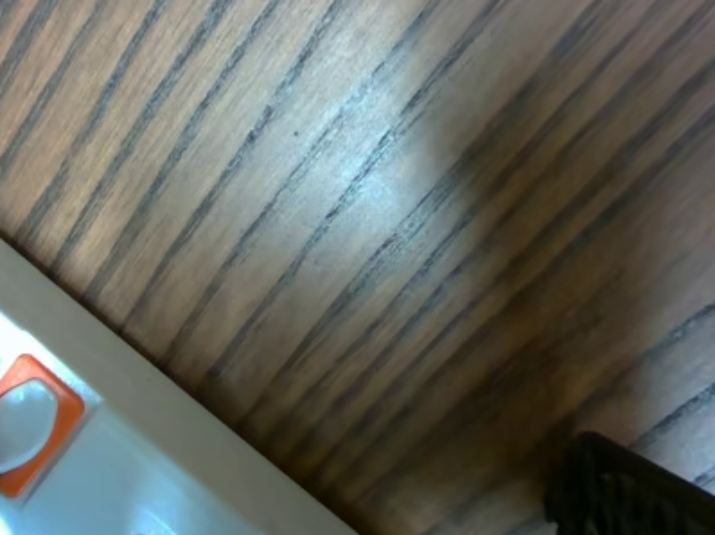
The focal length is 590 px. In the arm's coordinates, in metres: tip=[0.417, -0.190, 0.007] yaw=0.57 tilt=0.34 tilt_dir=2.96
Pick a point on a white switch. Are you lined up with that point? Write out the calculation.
White switch: at (15, 431)
Spot straight below the gripper: (306, 412)
Gap right in the picture ≈ -0.047 m
Gap up in the picture ≈ 0.001 m
Picture right, in the arm's axes = (cos(yaw), sin(yaw)) = (cos(0.57), sin(0.57)) = (0.842, 0.540)
Picture up, in the arm's axes = (-sin(yaw), cos(yaw)) = (-0.540, 0.842)
Move = gap right × picture right + gap up × picture up = -0.047 × (0.842, 0.540) + 0.001 × (-0.540, 0.842) = (-0.040, -0.025) m
New position = tip + move = (0.417, -0.190) + (-0.040, -0.025) = (0.377, -0.215) m
Distance to move = √((-0.040)² + (-0.025)²) = 0.047 m
Lined up (within 0.02 m)? 0.047 ≥ 0.02, so no
